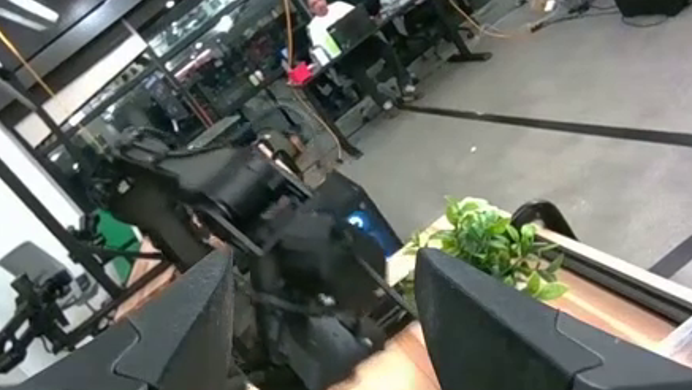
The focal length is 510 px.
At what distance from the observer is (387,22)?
4.641 meters

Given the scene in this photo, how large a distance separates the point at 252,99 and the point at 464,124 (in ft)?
6.483

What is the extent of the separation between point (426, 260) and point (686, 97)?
274.1 cm

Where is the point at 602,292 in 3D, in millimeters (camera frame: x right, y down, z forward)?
(269, 103, 581)

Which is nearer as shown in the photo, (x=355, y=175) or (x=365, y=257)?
(x=365, y=257)

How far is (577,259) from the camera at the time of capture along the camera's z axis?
62.7cm

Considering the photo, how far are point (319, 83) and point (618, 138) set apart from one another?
9.069 feet

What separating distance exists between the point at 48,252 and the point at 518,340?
4.501 meters

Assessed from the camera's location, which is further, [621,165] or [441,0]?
[441,0]

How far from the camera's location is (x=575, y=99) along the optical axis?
9.870ft

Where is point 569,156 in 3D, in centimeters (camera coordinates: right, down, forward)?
(104.0, -18.4, 256.3)

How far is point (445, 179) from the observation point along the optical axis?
3.143 meters

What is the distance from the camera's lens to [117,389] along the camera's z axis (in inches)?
2.09

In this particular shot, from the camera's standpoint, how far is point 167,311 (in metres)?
0.074

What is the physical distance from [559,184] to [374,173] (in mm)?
1696

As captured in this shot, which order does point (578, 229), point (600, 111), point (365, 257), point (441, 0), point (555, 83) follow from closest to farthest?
1. point (365, 257)
2. point (578, 229)
3. point (600, 111)
4. point (555, 83)
5. point (441, 0)

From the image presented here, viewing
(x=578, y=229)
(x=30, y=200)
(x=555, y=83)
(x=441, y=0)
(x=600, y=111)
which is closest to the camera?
(x=30, y=200)

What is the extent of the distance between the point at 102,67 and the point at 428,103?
2906mm

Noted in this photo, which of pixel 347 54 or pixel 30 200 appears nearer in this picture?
pixel 30 200

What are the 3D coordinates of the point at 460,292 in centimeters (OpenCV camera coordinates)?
(1.9, 1.7, 9.2)

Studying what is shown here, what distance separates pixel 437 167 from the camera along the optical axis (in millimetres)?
3357

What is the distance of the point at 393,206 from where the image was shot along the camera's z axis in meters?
3.266

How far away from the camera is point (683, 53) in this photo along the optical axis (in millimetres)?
2734
